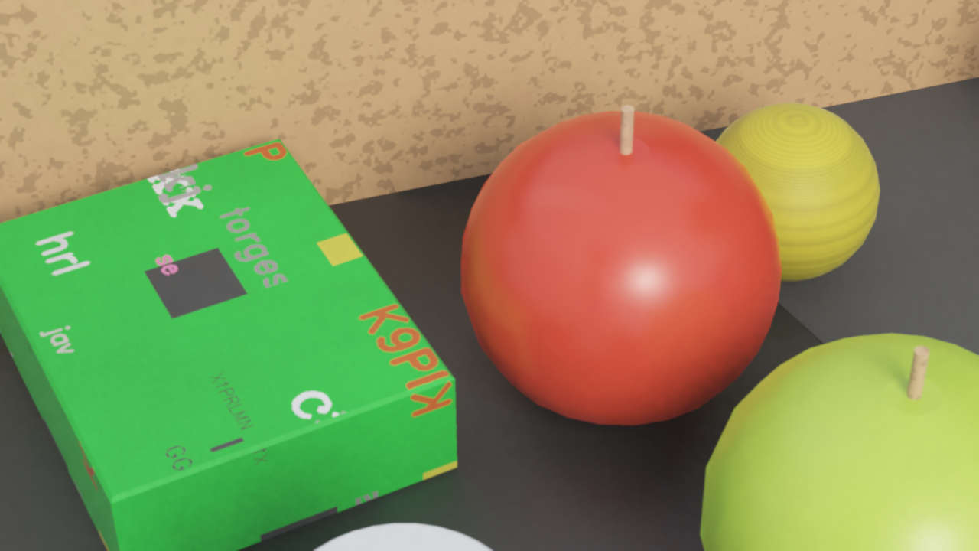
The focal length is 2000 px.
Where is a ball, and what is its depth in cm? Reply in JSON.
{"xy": [808, 183], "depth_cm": 42.8}
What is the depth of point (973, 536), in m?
0.326
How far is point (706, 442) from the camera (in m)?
0.417
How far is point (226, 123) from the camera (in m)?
0.454
